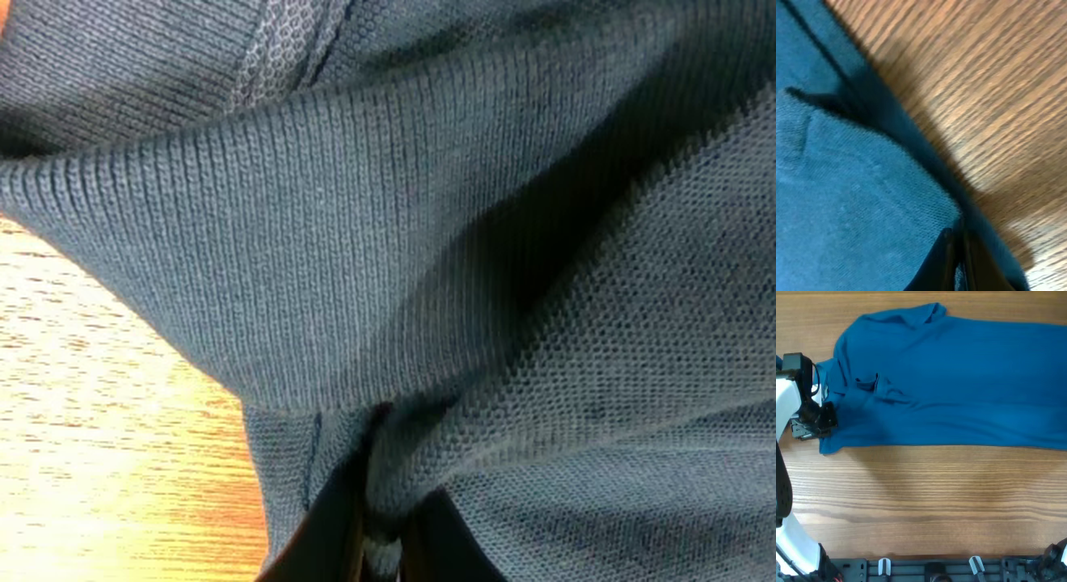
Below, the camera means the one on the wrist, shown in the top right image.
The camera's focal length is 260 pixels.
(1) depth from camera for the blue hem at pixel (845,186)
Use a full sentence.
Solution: Along the camera's viewing axis, the blue hem at pixel (845,186) is 12.1 centimeters out.
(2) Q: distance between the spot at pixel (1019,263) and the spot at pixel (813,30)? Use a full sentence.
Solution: The estimated distance from the spot at pixel (813,30) to the spot at pixel (1019,263) is 12.2 centimeters.
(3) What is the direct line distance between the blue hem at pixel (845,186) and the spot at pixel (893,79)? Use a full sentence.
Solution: The Euclidean distance from the blue hem at pixel (845,186) to the spot at pixel (893,79) measures 5.2 centimeters.
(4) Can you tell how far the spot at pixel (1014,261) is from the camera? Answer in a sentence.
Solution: The distance from the camera to the spot at pixel (1014,261) comes out to 9.8 centimeters.
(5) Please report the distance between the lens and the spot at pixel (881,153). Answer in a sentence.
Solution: The distance from the camera to the spot at pixel (881,153) comes out to 10.7 centimeters.
